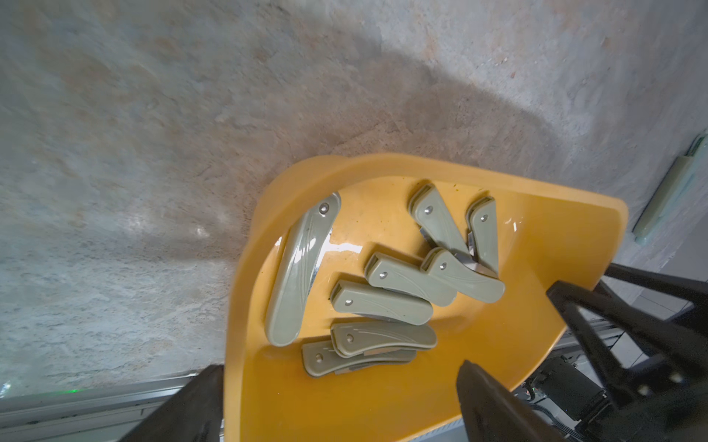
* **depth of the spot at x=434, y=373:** 19.8 cm
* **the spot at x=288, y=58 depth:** 10.7 cm
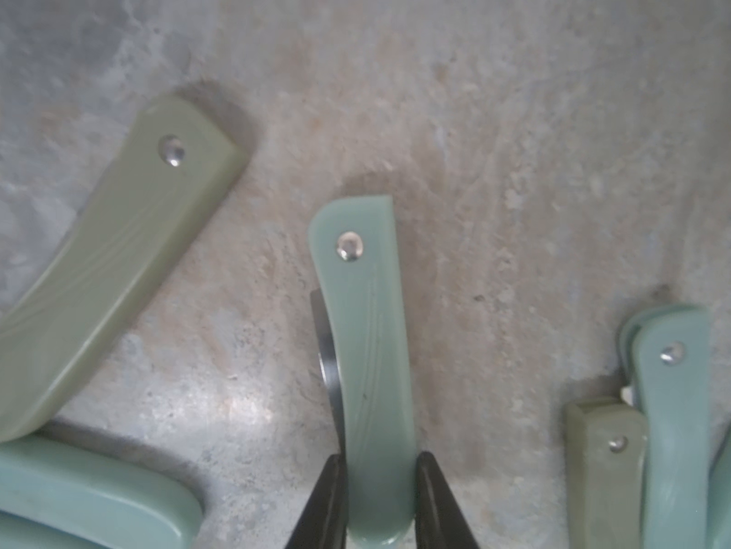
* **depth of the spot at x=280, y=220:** 8.6 cm
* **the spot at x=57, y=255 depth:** 8.4 cm
